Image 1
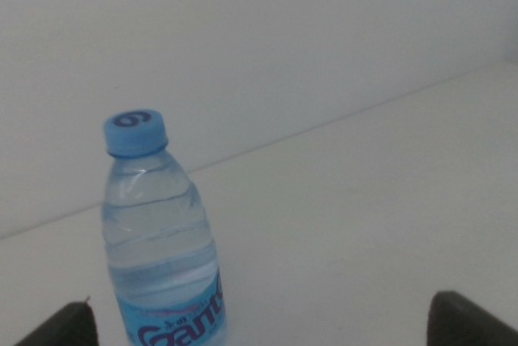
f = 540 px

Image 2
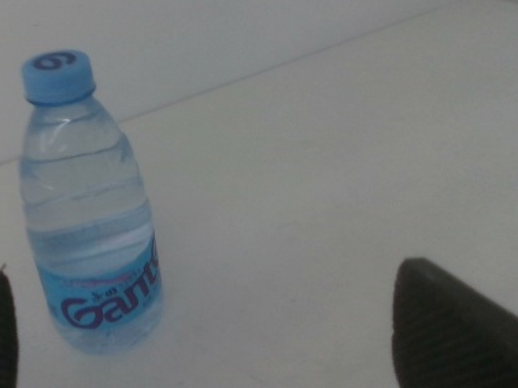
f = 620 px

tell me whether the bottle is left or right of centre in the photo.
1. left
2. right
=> 1
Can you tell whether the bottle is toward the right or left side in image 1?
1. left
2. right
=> 1
